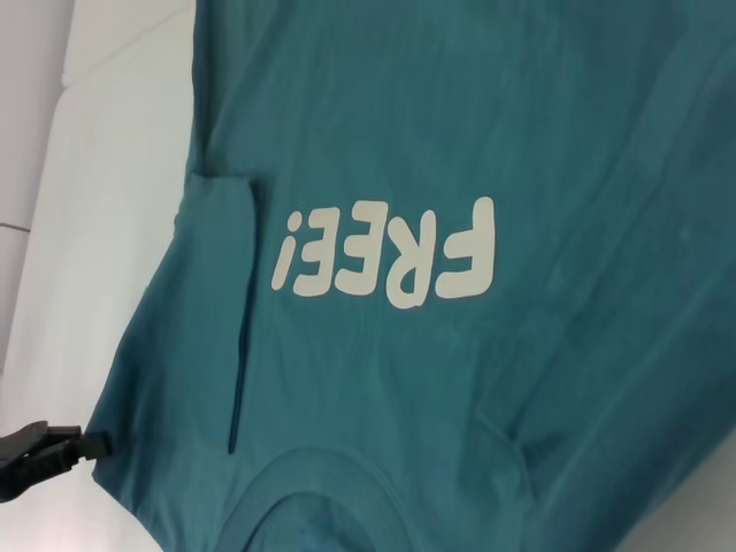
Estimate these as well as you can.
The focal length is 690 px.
Q: Using depth, how far is point x=221, y=301 from point x=372, y=461? No need to be exact.
A: ~190 millimeters
Q: Report the depth value at point x=221, y=301. No need to be exact.
A: ~488 millimeters
Q: How far is point x=680, y=419 from where the picture was taken? No need to be exact.
A: ~246 millimeters
Q: Give me the range from the camera to point x=597, y=489. No need to be exact.
A: ~260 millimeters
Q: What's the range from the camera to point x=316, y=275? No need to be exact.
A: ~415 millimeters
